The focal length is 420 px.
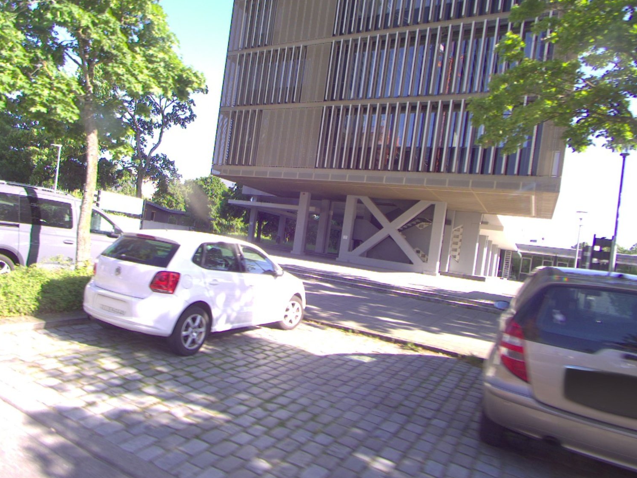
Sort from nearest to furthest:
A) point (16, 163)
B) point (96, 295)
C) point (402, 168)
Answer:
point (96, 295), point (402, 168), point (16, 163)

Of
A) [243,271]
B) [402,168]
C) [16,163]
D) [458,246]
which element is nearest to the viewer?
[243,271]

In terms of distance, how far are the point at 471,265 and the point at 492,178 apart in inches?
396

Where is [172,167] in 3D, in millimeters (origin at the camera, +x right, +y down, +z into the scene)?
(-10644, -5041, 29960)

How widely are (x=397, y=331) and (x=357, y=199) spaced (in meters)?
21.7

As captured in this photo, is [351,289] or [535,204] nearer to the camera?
[351,289]

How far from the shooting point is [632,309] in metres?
3.18

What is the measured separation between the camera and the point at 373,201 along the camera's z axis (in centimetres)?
3182

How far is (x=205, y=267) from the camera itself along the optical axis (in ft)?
17.1

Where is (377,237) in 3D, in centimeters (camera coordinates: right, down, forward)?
(378, -10, 2788)

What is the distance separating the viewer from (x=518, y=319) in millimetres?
3603

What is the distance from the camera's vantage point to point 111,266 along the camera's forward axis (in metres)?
4.96

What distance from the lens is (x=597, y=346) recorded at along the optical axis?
10.5 feet

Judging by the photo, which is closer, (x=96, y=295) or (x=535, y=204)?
(x=96, y=295)

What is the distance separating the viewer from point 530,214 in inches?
1035

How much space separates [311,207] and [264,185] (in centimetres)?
479

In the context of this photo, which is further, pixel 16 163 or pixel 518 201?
pixel 16 163

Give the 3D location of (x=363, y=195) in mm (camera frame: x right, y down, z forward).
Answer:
(2905, -2738, 28061)

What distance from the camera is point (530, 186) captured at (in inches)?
774

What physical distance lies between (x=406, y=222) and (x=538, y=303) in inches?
958

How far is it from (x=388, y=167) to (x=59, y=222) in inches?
677

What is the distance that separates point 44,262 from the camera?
21.2ft

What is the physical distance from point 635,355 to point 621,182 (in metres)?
11.6
